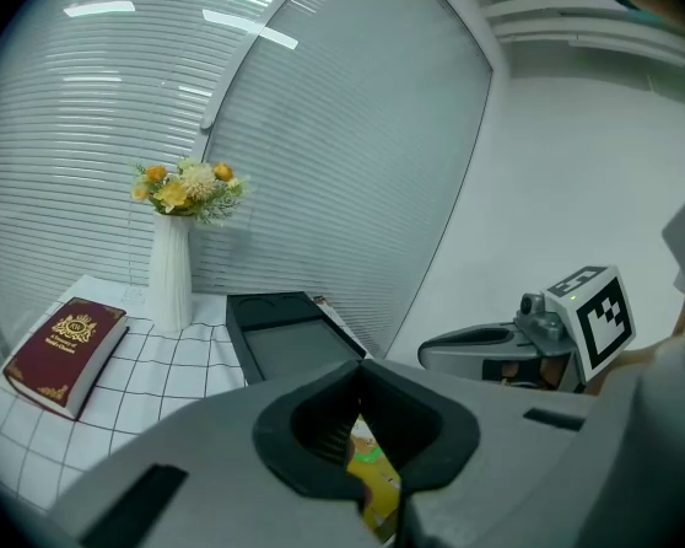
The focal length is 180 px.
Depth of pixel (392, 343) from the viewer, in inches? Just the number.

46.0

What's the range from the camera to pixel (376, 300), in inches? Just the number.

35.4

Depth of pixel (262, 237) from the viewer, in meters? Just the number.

0.529

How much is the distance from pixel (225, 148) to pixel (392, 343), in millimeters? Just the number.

1280

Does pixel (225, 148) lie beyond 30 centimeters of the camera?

yep

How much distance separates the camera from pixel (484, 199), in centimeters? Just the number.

77.3

